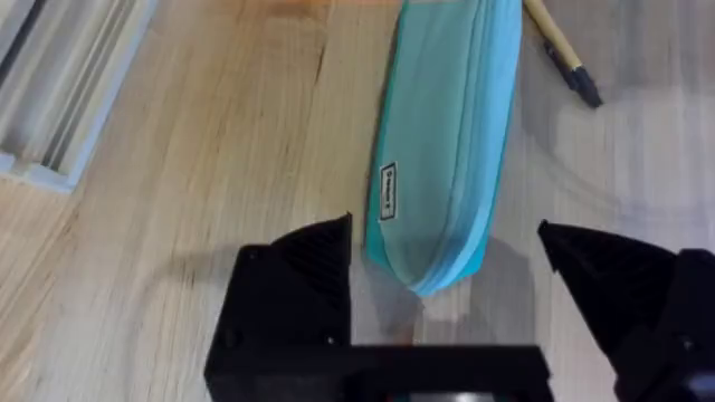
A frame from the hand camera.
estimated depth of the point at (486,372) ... 8.7cm
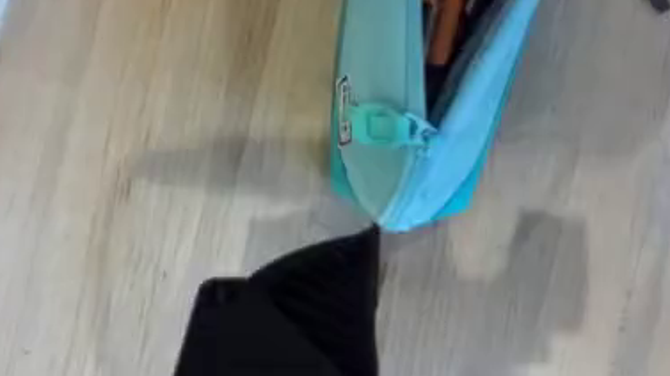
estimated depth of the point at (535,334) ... 35.8cm
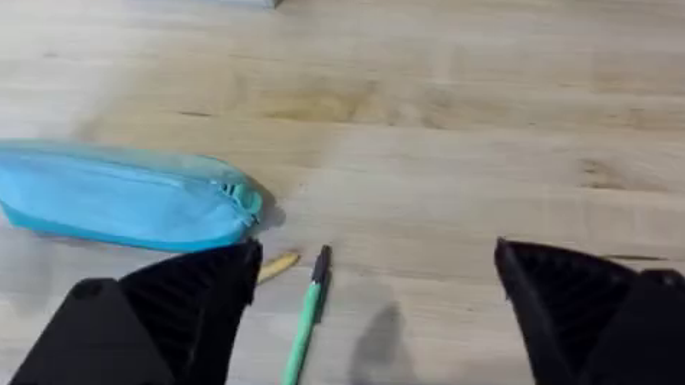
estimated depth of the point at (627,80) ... 46.5cm
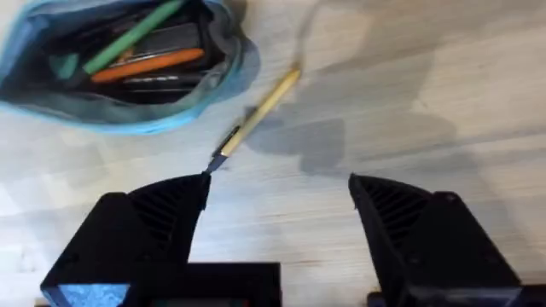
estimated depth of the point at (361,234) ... 33.2cm
